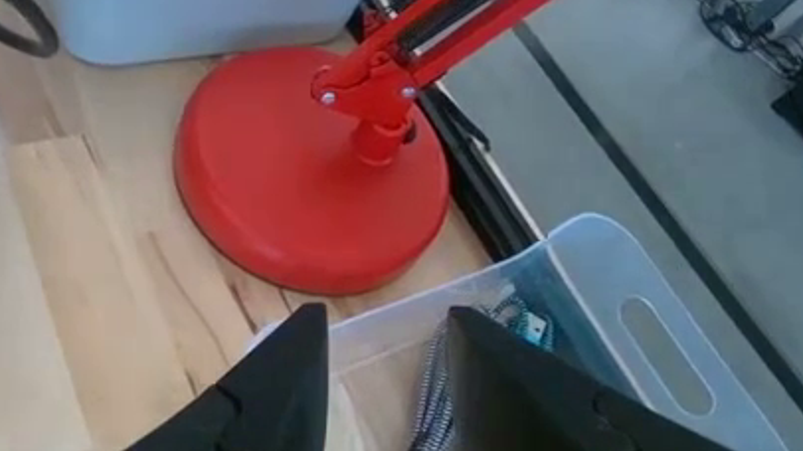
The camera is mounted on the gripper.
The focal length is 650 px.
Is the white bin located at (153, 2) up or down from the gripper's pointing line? up
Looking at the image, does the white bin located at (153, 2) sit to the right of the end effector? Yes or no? no
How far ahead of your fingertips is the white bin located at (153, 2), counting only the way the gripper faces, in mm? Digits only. 241
